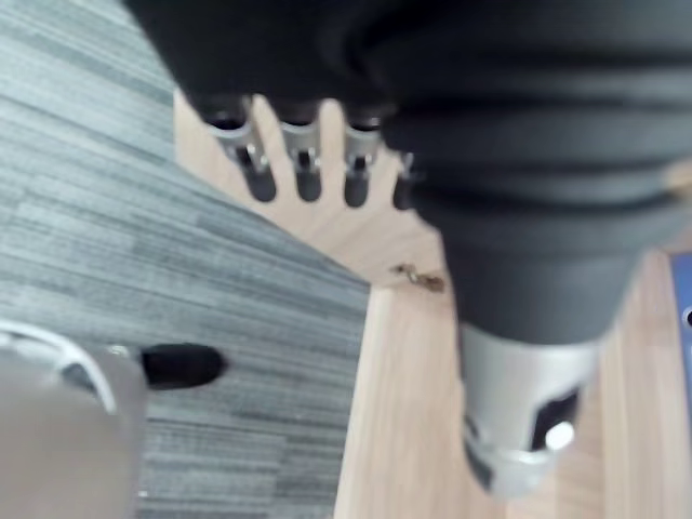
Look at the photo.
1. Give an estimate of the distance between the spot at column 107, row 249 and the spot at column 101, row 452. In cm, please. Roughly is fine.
Roughly 43 centimeters
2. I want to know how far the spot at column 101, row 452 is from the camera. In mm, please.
Roughly 190 millimeters
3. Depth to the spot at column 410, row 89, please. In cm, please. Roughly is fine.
Roughly 4 centimeters
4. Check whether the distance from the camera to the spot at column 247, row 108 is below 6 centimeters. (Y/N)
N
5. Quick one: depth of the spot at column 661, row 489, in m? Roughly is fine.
Roughly 0.28 meters
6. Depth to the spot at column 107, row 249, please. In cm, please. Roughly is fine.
Roughly 51 centimeters
